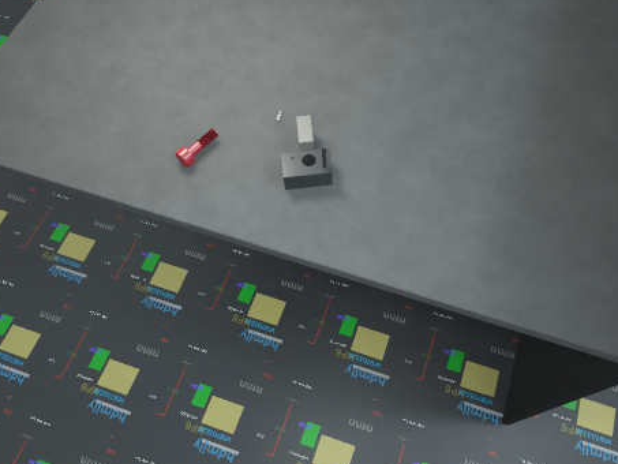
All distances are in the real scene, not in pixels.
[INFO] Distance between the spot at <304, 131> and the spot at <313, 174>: 9.3 centimeters
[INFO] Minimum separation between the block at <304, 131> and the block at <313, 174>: 1.2 centimeters
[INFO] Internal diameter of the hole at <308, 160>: 2.8 centimeters
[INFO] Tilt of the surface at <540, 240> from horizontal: 0 deg
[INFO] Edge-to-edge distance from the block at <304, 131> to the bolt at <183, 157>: 16.5 centimeters
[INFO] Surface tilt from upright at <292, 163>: 90 deg
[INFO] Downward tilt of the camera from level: 62 deg
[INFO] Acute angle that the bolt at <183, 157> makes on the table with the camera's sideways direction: 47 deg
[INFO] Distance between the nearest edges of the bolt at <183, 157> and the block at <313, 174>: 15.0 centimeters
